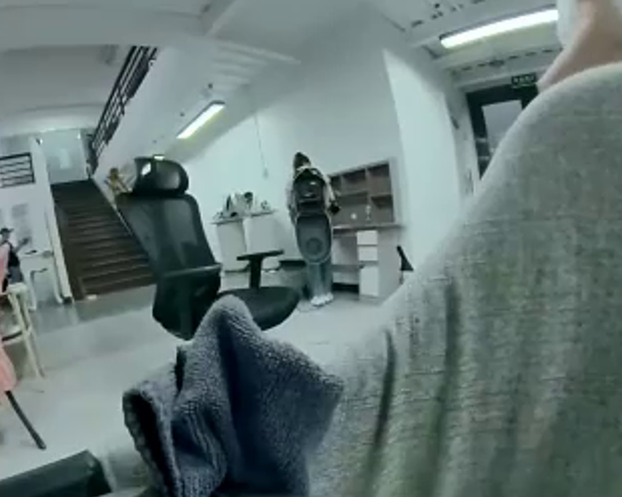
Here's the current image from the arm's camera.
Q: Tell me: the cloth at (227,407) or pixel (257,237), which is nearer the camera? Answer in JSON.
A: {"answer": "cloth at (227,407)"}
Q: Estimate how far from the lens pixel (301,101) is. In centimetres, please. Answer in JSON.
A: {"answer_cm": 360.8}
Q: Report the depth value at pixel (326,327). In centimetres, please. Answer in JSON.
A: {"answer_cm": 226.6}
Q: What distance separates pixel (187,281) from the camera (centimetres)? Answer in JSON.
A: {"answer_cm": 96.7}
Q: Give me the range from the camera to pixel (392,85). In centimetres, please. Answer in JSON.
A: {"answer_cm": 299.0}
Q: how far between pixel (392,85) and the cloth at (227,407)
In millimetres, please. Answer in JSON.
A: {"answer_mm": 3410}
